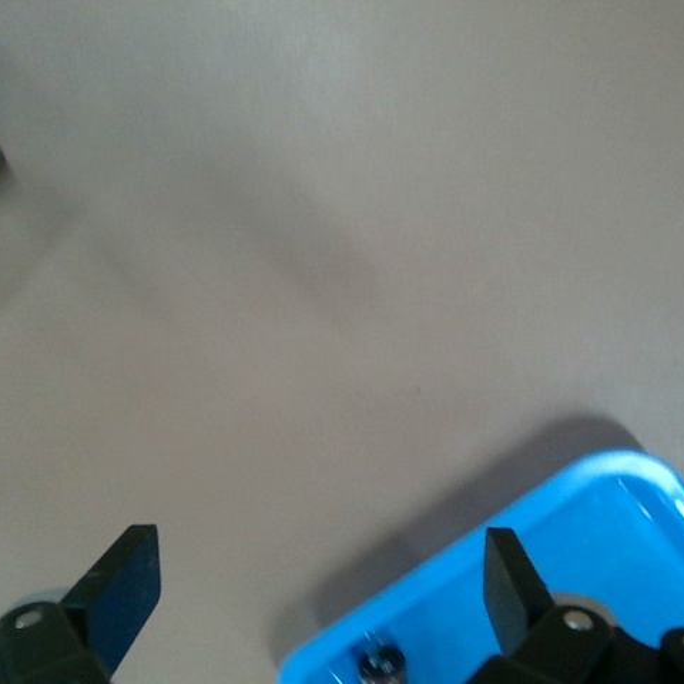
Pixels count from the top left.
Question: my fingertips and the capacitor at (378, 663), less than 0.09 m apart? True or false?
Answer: false

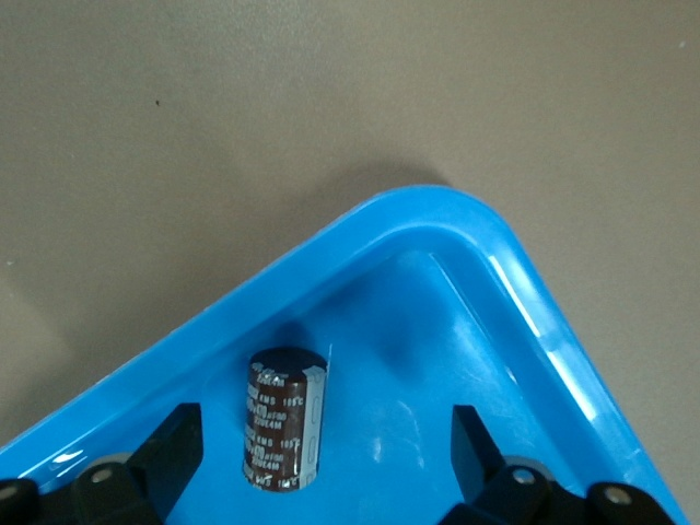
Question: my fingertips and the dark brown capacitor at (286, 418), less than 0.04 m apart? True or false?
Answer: true

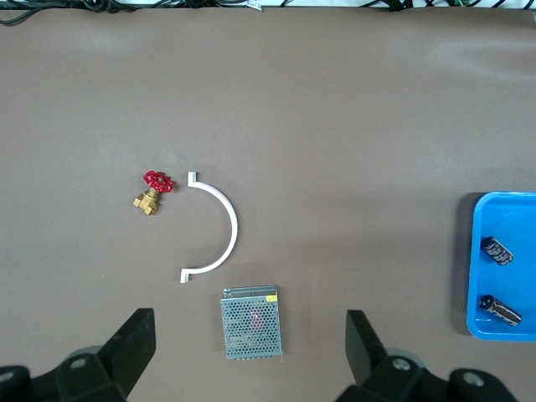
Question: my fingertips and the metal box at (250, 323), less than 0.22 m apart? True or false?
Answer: false

